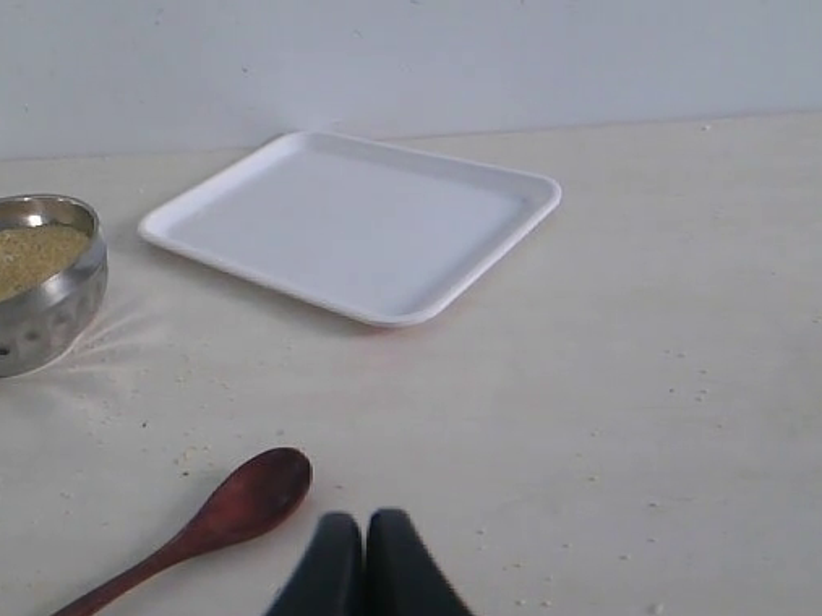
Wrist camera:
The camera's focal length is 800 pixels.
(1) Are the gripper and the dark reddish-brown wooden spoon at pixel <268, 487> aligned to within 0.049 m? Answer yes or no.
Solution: no
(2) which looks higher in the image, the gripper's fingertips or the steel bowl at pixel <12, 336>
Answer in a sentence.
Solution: The steel bowl at pixel <12, 336> is higher in the image.
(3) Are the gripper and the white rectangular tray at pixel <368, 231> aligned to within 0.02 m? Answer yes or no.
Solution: no
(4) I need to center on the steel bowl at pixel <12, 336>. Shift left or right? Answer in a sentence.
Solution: Relative to the end effector, the steel bowl at pixel <12, 336> falls on the left.
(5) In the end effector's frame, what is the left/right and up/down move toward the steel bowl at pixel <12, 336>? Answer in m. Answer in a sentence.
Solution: The sideways and vertical offset from the gripper's axis to the steel bowl at pixel <12, 336> is 0.18 m to the left and 0.07 m down.
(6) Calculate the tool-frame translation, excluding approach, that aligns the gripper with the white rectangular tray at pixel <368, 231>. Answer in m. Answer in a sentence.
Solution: Aligning the claw with the white rectangular tray at pixel <368, 231> in the gripper's own frame takes 0.01 m to the right and 0.04 m down.
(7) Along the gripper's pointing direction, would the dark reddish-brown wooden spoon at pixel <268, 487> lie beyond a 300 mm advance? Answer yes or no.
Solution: no
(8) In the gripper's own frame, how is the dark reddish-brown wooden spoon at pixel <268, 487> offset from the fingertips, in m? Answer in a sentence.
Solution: In the end effector's own frame, reaching the dark reddish-brown wooden spoon at pixel <268, 487> takes a move of 0.04 m to the left, 0.11 m down and 0.22 m forward.
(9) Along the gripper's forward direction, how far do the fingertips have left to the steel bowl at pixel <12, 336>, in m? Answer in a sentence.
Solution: Along the tool axis, the steel bowl at pixel <12, 336> sits beyond the tool tip by 0.30 m.
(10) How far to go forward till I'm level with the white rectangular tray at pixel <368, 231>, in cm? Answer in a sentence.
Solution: The white rectangular tray at pixel <368, 231> lies ahead of the gripper tips, along the gripper axis, by 44 cm.
